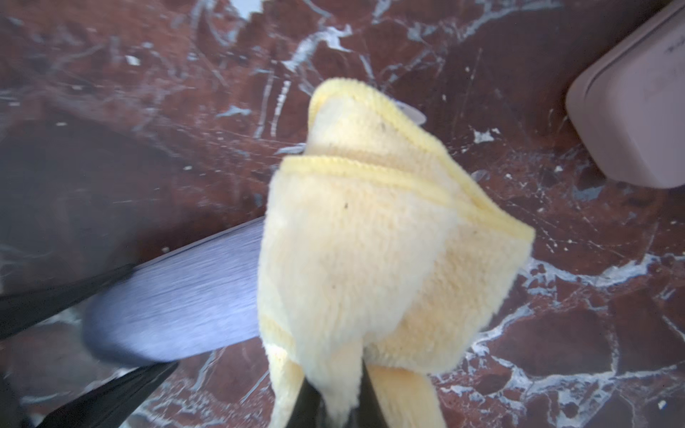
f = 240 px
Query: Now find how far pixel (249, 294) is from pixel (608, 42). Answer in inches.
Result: Somewhere around 9.5in.
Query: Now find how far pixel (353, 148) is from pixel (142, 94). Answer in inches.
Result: Somewhere around 6.1in.
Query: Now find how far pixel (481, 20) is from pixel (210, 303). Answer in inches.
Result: Somewhere around 8.4in.
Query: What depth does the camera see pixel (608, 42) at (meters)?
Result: 0.136m, roughly.
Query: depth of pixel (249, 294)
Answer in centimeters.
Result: About 13.3cm from the camera.
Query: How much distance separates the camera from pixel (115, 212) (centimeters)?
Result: I'd estimate 16.9cm.
